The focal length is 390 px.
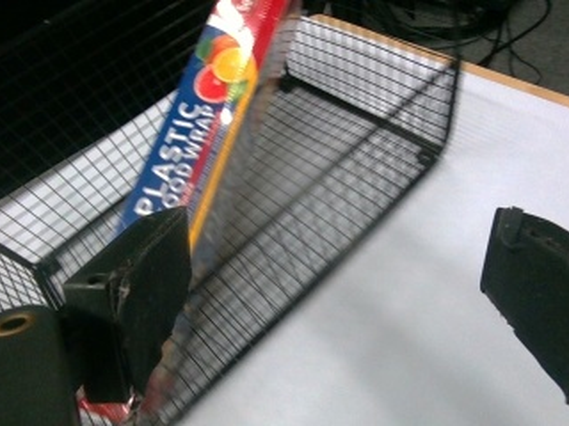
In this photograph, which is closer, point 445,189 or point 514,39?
point 445,189

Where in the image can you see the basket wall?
(349, 149)

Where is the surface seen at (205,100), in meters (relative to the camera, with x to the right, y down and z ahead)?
(-0.053, -0.076, 0.264)

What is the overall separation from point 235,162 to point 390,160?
5.84 inches

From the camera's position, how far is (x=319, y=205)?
32.9 cm

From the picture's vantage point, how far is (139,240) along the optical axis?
78mm

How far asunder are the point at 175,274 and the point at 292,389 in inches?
7.67

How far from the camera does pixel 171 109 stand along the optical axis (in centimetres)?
26.3

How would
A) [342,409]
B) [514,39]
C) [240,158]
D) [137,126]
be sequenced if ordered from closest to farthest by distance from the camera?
1. [342,409]
2. [240,158]
3. [137,126]
4. [514,39]

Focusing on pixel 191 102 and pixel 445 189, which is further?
pixel 445 189

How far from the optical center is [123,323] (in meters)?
0.066

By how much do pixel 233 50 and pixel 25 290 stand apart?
27.5cm

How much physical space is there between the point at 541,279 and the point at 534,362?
0.662ft

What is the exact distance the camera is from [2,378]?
5.1 centimetres

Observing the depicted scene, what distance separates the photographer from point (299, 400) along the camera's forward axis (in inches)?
9.67

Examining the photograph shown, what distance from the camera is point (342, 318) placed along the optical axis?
10.63 inches

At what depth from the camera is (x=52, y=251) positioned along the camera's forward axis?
36.0cm

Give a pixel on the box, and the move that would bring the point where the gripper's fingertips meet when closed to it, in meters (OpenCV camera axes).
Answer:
(198,134), offset (-0.069, -0.058, 0.143)

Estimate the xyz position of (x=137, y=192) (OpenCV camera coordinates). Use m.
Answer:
(-0.091, -0.013, 0.243)
